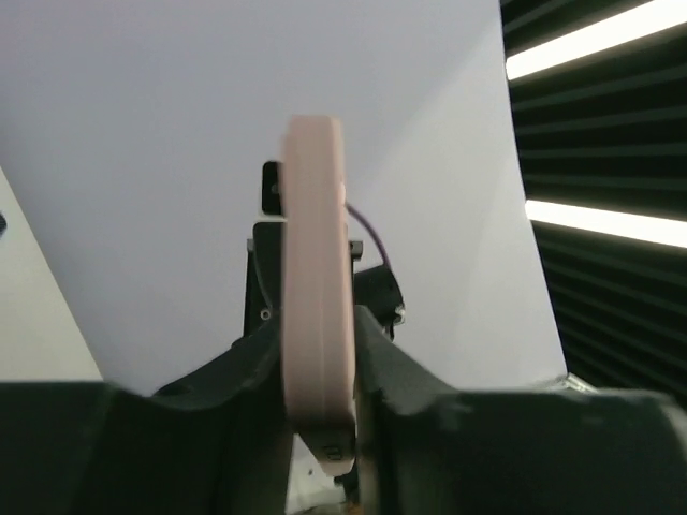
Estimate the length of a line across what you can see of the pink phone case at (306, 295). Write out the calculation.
Actual size ≈ 1.4 cm
Edge pixels: (282, 296), (351, 294)
Size in the image = √((351 − 282)² + (296 − 294)²) = 69 px
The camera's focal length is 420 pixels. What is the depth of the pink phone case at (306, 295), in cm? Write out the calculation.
Distance = focal length × actual size ÷ size in the image = 420 × 1.4 ÷ 69 = 8.5 cm
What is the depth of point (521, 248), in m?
0.96
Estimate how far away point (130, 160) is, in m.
0.72
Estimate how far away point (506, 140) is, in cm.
90.7
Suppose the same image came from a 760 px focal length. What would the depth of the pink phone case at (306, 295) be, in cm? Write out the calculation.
Distance = focal length × actual size ÷ size in the image = 760 × 1.4 ÷ 69 = 15.4 cm
